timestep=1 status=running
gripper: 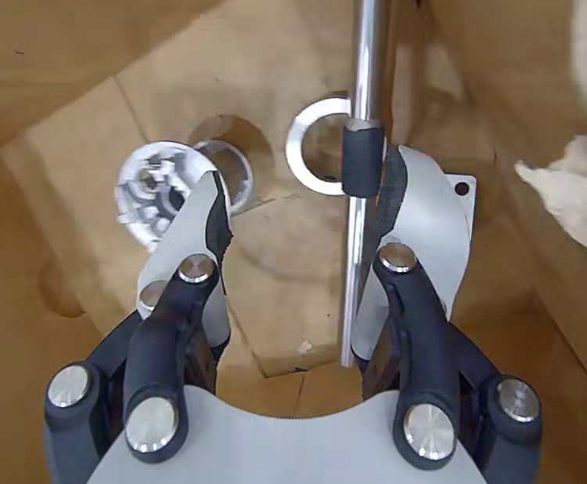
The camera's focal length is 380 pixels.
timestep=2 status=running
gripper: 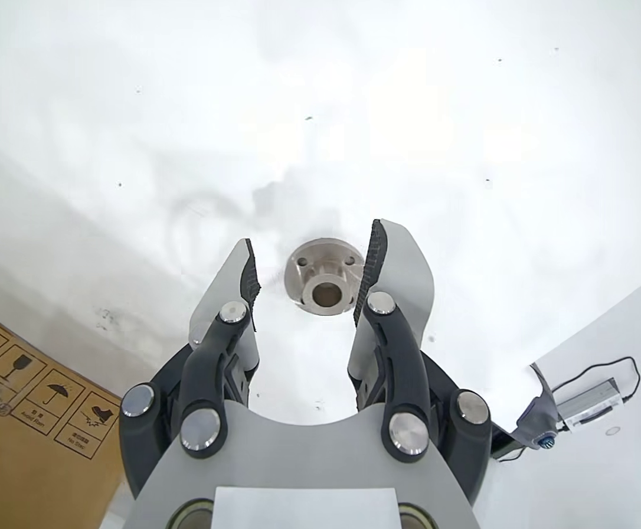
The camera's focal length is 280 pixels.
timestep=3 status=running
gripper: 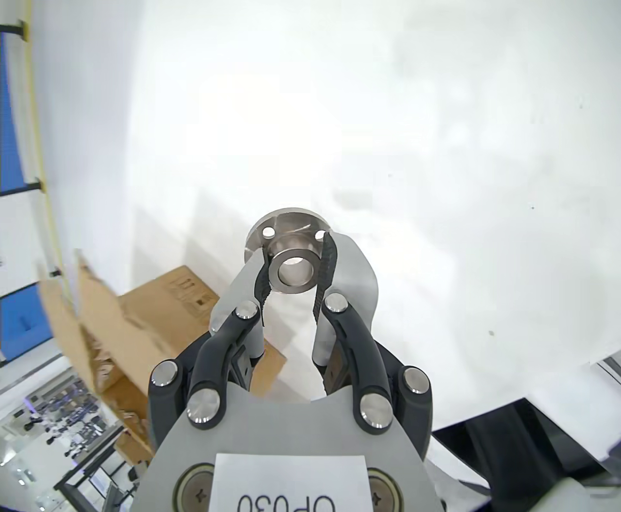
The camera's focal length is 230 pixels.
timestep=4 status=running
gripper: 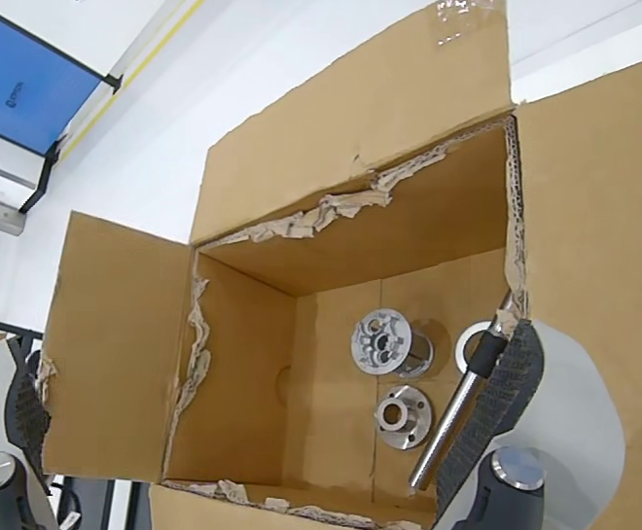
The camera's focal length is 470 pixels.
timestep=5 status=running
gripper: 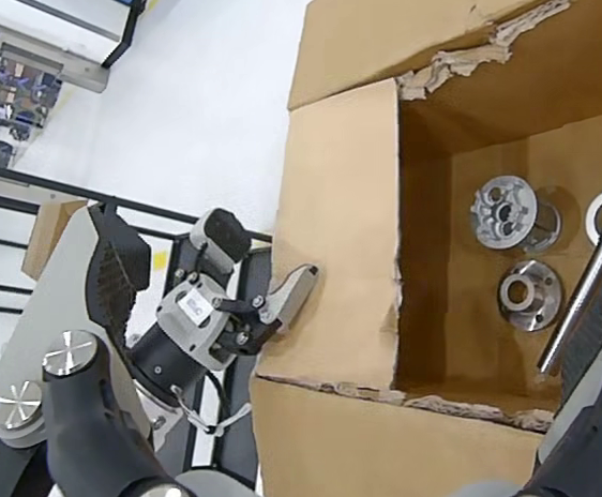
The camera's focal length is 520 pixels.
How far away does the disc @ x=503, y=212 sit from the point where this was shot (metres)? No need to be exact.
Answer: roughly 0.38 m
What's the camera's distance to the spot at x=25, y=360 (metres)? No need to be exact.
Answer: roughly 0.09 m
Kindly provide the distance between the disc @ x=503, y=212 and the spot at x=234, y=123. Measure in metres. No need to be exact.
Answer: roughly 2.29 m
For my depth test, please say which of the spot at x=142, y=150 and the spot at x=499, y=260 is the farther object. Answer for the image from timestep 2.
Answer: the spot at x=499, y=260
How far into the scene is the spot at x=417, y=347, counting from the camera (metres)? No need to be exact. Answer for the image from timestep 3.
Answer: roughly 0.25 m
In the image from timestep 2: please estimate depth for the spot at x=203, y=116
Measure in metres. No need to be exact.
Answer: roughly 0.14 m
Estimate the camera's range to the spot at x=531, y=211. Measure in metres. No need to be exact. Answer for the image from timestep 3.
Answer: roughly 0.16 m
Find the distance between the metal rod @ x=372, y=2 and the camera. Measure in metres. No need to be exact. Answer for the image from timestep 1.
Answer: roughly 0.14 m
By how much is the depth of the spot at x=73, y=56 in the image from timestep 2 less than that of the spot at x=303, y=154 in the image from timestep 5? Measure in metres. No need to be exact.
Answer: 0.31 m
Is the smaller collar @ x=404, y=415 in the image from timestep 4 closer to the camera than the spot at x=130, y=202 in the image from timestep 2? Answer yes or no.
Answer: no
